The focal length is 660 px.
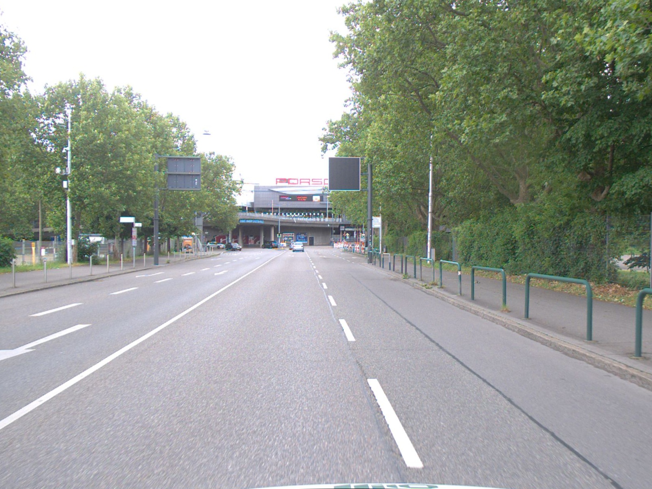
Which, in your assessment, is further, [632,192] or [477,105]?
[477,105]

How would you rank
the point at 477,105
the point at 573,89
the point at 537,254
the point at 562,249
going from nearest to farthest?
the point at 573,89
the point at 477,105
the point at 562,249
the point at 537,254

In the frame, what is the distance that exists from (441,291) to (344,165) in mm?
29584

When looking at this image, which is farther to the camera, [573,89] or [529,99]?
[529,99]

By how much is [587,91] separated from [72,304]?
1462cm

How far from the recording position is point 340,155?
53.8 m

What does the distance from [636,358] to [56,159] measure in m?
50.2

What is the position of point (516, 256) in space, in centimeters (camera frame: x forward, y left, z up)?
(2760, -808, -49)

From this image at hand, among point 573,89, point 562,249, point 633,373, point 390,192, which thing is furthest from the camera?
point 390,192

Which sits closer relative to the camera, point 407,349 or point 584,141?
point 407,349

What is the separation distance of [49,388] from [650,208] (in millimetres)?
15875

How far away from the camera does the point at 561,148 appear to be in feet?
61.6

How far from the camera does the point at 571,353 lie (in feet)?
31.1

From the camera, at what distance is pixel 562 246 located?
22.6 meters

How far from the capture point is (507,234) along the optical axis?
2846 centimetres

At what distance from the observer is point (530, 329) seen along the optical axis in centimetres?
1154

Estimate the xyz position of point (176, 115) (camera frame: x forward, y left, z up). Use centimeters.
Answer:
(7121, 1599, 1314)

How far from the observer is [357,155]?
177ft

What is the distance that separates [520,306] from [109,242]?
4498cm

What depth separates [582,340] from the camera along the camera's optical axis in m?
10.1

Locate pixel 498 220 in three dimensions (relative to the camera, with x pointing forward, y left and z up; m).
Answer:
(30.15, -7.97, 1.05)

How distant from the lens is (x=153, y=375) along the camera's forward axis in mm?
7944

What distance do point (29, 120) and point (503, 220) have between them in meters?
19.9
